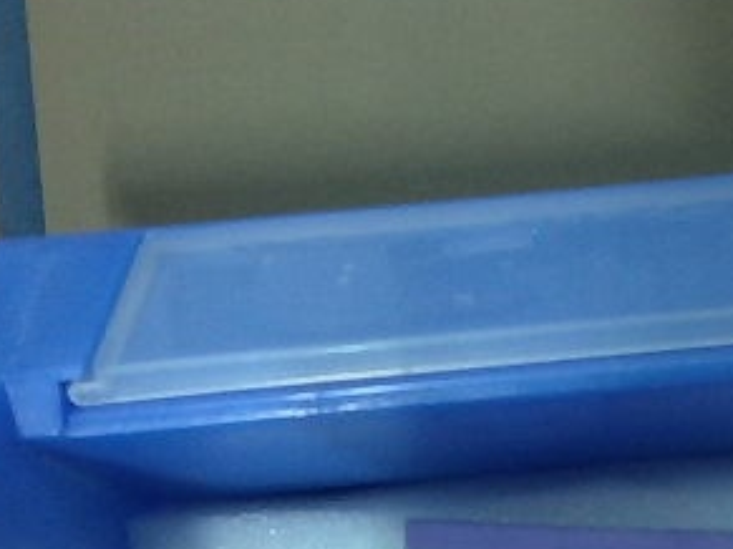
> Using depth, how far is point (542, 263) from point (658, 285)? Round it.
2 cm
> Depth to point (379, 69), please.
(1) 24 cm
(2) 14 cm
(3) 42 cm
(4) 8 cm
1
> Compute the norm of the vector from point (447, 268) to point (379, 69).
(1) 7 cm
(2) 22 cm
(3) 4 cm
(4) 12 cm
1
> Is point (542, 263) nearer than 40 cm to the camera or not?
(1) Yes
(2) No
1
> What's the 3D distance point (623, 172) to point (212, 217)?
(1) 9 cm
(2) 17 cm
1
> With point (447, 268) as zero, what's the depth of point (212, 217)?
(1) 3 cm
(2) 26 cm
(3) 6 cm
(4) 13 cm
3
